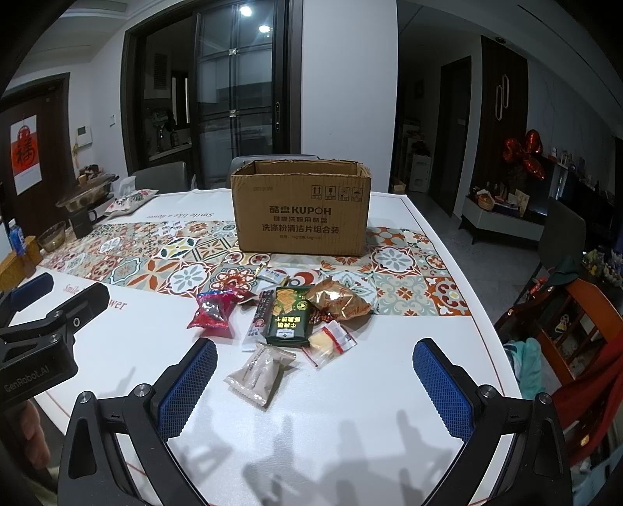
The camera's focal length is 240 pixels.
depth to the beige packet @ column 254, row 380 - 21.9 centimetres
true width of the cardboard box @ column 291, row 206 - 22.9 centimetres
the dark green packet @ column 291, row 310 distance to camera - 29.1 centimetres
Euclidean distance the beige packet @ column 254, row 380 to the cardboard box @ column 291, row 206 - 27.4 centimetres
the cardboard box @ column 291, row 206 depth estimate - 38.7 centimetres
